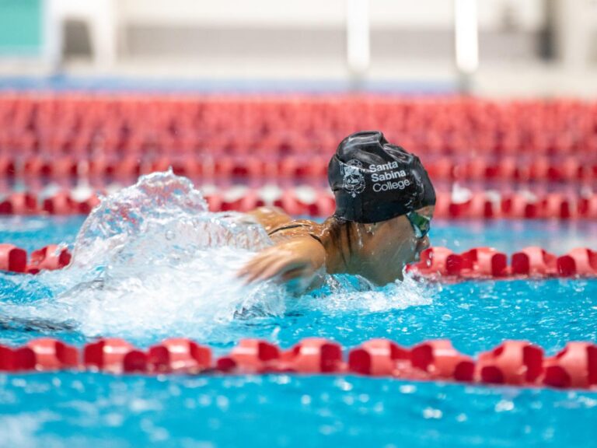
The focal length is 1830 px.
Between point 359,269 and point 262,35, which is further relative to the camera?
point 262,35

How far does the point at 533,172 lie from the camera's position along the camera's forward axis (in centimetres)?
1320

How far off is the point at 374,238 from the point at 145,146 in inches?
357

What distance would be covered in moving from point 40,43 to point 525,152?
443 inches

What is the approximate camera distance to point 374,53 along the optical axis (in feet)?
90.2

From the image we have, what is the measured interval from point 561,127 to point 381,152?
10.1 m

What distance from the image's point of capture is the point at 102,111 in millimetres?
16812

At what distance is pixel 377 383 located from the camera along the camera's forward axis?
5.00m

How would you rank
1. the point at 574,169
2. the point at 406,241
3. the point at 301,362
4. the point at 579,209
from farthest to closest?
1. the point at 574,169
2. the point at 579,209
3. the point at 406,241
4. the point at 301,362

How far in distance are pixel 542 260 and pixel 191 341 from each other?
321cm

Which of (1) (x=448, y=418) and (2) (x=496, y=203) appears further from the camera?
(2) (x=496, y=203)

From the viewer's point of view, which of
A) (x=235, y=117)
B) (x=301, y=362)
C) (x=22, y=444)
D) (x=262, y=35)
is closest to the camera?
(x=22, y=444)

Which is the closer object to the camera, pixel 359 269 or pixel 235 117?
pixel 359 269

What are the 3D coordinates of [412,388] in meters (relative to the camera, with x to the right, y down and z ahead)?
(0.31, 0.44, 4.94)

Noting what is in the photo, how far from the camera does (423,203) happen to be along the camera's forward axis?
618 centimetres

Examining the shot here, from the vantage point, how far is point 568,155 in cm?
1466

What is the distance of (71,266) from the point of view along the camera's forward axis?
277 inches

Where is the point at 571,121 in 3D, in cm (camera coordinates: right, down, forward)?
(243, -91, 1628)

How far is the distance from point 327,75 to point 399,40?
2.45 meters

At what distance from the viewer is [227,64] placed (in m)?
27.0

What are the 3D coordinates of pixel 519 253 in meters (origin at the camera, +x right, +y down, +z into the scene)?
(0.99, 0.13, 8.21)

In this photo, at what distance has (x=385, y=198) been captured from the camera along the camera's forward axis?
6.06 metres

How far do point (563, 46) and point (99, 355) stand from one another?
21.3 meters
